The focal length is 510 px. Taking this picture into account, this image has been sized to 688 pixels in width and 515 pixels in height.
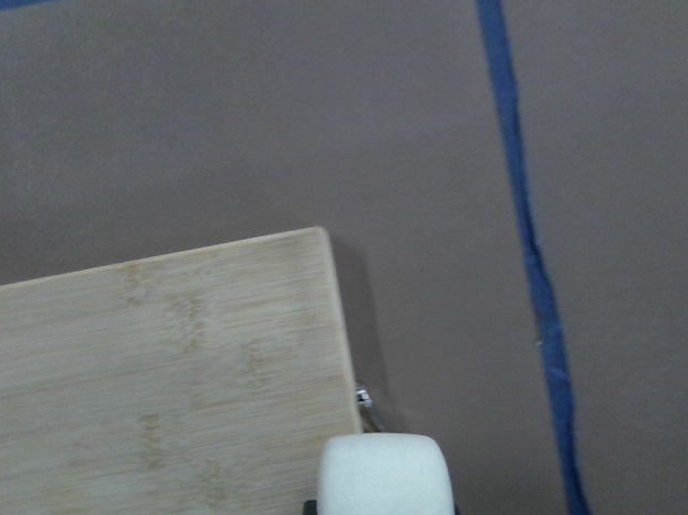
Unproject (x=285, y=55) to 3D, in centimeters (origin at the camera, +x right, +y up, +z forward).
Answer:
(-2.2, 7.8, 19.7)

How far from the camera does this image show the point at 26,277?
0.635 ft

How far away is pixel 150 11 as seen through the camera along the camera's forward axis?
19.7 cm

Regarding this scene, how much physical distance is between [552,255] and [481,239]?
0.028 meters

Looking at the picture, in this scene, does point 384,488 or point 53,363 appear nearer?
point 384,488

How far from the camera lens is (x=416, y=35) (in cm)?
19.8

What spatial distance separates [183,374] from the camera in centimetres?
17.6

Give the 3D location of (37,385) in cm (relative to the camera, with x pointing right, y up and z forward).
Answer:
(-10.6, -4.4, 17.6)

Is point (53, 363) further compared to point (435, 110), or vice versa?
point (435, 110)

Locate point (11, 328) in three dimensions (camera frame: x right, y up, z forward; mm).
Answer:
(-116, -25, 177)

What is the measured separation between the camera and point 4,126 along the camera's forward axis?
0.642 feet

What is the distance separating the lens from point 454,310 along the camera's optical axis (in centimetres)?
19.5

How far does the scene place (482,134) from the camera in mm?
197

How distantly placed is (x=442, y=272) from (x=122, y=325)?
0.385ft

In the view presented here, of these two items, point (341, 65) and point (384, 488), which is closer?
point (384, 488)

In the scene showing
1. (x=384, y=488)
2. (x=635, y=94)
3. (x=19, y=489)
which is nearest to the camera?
(x=384, y=488)

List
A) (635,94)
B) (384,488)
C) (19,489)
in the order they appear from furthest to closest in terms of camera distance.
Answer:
(635,94)
(19,489)
(384,488)

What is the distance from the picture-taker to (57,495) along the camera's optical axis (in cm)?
17.6

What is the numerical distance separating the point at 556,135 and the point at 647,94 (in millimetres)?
39

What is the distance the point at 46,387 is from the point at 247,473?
76mm

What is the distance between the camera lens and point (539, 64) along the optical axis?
19.8 centimetres

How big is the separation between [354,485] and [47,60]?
19.0 cm

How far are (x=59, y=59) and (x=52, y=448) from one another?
14.4 centimetres
